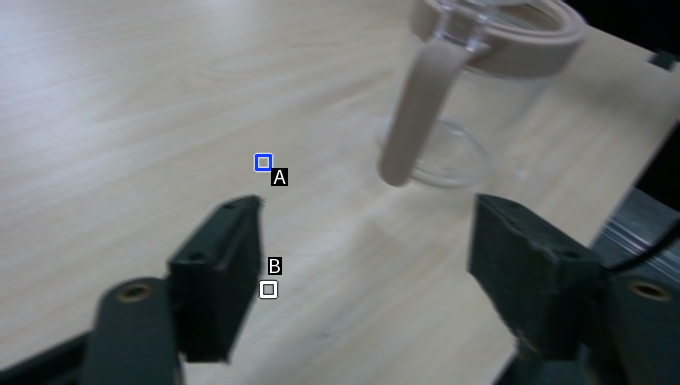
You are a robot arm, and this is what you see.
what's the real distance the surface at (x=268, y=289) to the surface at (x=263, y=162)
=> 8.1cm.
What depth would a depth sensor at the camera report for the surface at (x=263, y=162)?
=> 20.8cm.
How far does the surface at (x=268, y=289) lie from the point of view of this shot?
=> 15.7cm.
